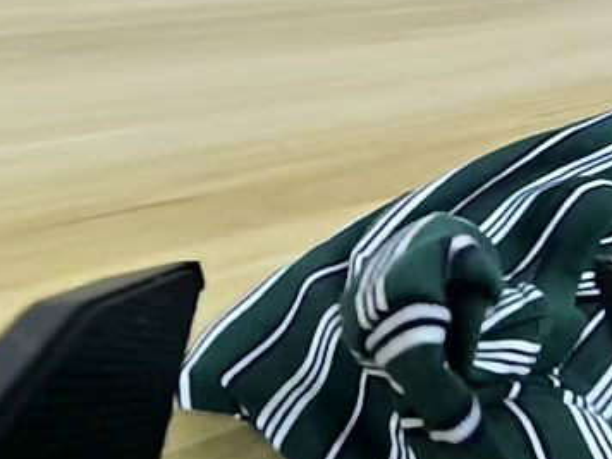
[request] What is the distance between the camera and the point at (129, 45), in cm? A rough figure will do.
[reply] The point at (129, 45) sits about 27 centimeters away.
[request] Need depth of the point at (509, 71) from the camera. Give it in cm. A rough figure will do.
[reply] It's about 28 centimeters away.
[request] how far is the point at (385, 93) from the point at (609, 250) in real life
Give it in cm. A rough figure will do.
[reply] 13 centimeters
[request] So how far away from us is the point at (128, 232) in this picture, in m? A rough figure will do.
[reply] Looks like 0.18 meters.
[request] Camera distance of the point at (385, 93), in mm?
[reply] 255 millimeters.
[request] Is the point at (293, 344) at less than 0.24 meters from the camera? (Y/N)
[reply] Y
